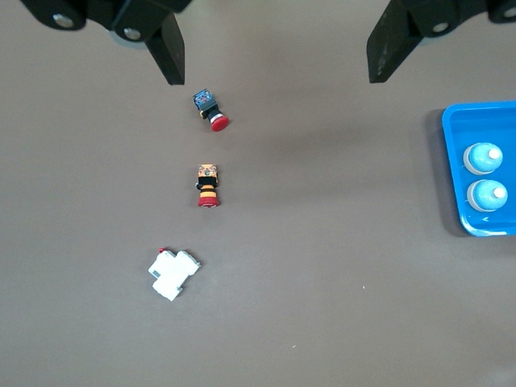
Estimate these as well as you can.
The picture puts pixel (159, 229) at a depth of 22.8 inches.
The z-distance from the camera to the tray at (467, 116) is 25.0 inches.
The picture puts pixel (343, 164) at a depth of 24.3 inches.
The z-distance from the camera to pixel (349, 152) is 24.5 inches.
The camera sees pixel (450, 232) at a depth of 23.7 inches.
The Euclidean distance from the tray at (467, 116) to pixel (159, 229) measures 25.9 inches.
